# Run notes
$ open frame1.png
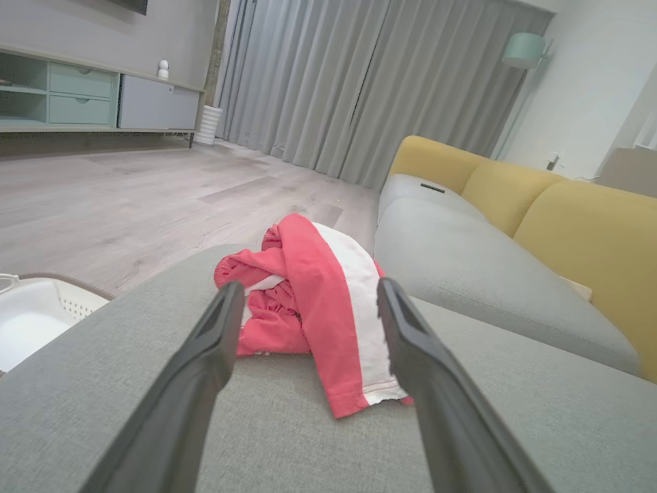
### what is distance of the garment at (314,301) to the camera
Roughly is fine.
Roughly 0.3 meters.

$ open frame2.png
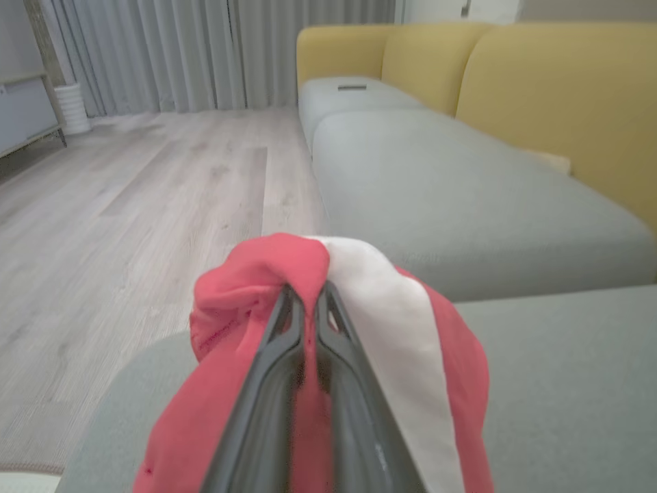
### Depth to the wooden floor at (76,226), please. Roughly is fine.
Roughly 1.3 meters.

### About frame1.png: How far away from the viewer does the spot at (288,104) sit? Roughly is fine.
Roughly 3.8 meters.

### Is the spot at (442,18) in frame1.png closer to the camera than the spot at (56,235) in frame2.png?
No.

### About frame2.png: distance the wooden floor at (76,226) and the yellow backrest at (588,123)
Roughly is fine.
Roughly 1.8 meters.

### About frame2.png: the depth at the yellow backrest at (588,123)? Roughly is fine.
Roughly 0.9 meters.

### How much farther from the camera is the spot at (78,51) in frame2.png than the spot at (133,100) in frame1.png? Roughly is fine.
0.9 meters.

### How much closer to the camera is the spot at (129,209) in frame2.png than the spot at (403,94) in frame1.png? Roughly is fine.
2.1 meters.

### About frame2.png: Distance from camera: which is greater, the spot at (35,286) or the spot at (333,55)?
The spot at (333,55).

